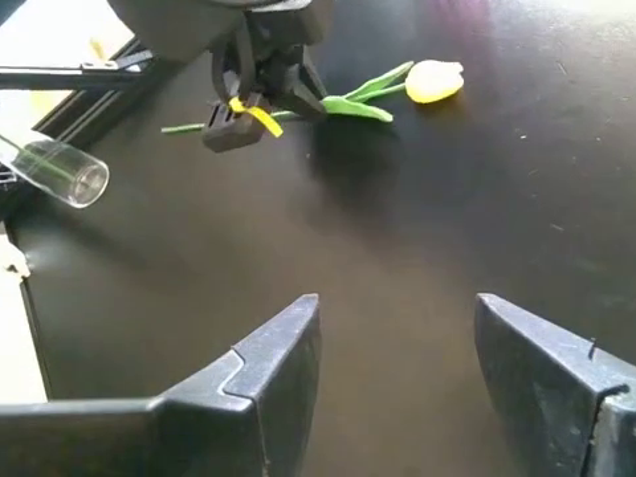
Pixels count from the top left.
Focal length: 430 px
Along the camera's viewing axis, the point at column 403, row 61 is 40.2cm out.
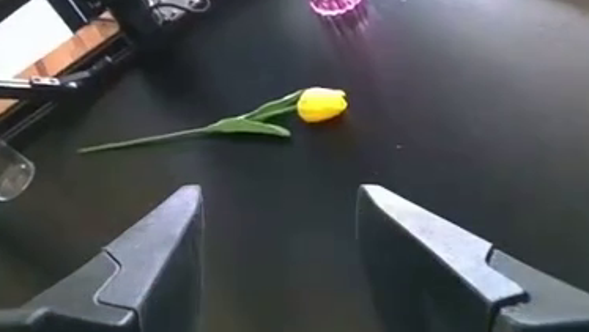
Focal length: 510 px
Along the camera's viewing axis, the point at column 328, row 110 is 51.7cm out.
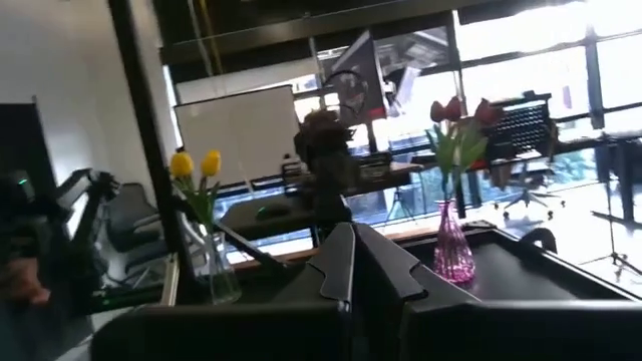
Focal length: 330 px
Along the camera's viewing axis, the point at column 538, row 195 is 359.7cm out.
